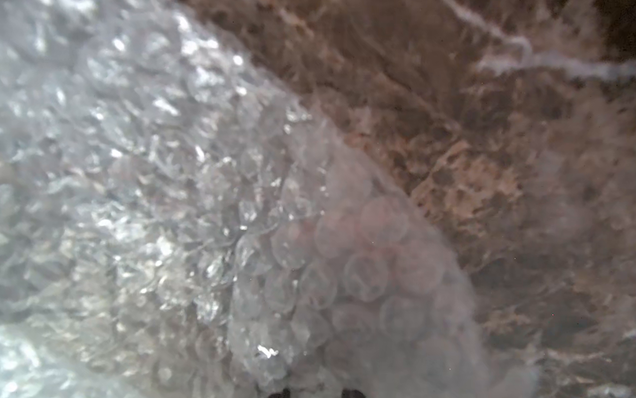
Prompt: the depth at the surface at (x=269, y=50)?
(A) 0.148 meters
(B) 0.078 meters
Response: B

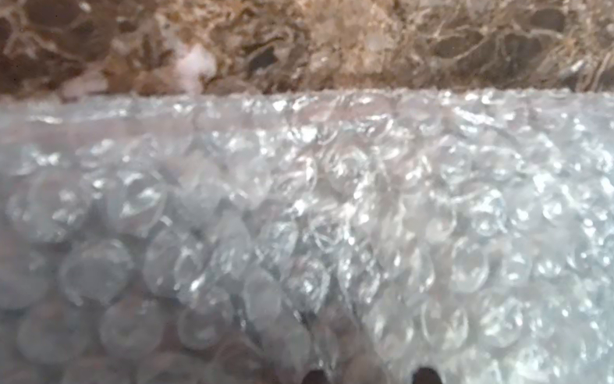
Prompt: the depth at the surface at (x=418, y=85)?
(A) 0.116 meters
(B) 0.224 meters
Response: A

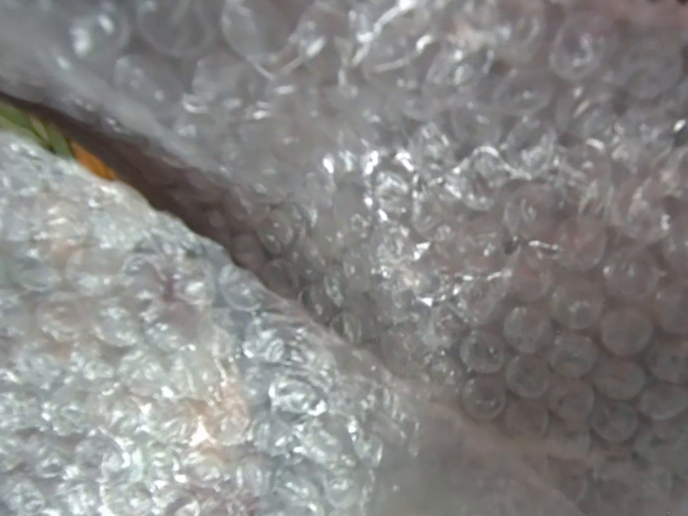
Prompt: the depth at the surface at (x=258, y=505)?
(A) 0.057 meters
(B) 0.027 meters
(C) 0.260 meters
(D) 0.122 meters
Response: D

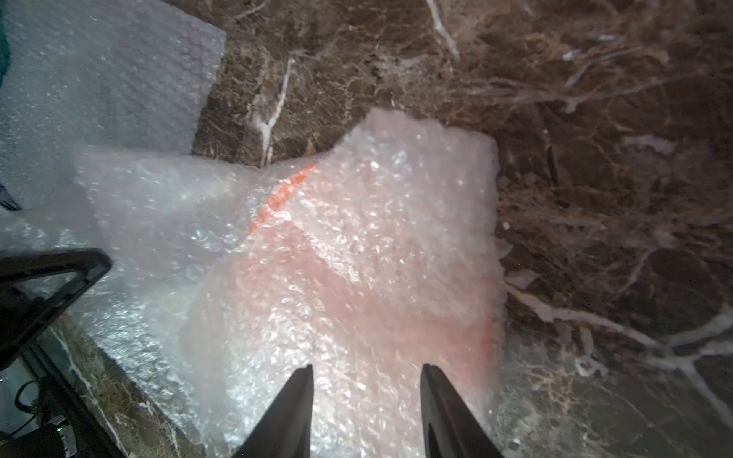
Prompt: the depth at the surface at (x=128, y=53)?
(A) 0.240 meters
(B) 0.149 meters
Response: A

